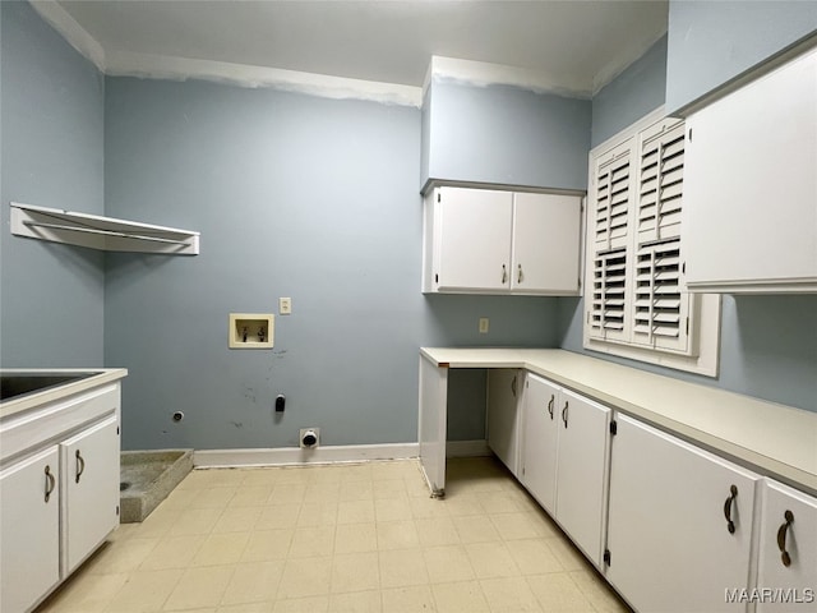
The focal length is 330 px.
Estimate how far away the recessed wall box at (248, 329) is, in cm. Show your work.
Edge pixels: (227, 331), (274, 331)
True size ≈ 33.9 cm
Size in pixels = 274 - 227 = 47 px
Distance from the camera = focal length × true size / size in pixels = 330 × 33.9 / 47 = 238.0 cm
